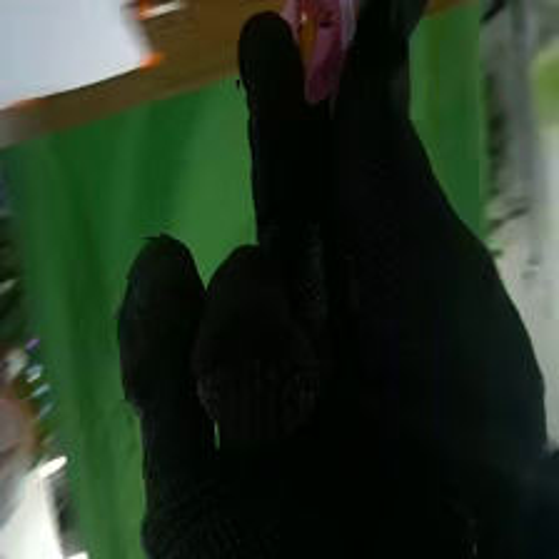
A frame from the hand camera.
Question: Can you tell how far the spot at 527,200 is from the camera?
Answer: 2514 mm.

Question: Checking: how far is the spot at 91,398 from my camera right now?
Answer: 1179 mm.

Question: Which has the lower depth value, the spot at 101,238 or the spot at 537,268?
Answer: The spot at 101,238.

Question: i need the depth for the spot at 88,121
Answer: 348 mm.

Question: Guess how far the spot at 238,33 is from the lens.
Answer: 306 mm.

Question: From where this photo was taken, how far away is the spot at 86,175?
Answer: 1092 mm.

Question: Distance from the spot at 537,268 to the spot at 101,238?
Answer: 3361 mm.

